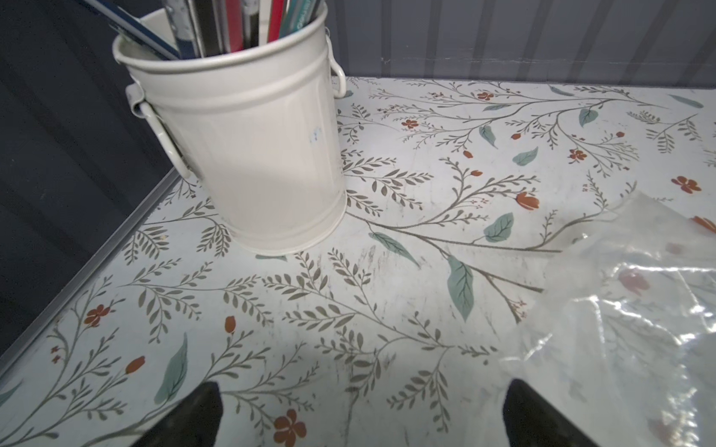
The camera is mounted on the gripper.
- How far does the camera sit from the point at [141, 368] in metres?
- 0.152 m
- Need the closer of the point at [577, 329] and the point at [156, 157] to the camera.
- the point at [577, 329]
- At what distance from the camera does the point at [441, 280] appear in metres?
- 0.172 m
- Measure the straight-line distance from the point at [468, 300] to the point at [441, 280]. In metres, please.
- 0.018 m
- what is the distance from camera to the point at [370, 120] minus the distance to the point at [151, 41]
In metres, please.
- 0.163 m
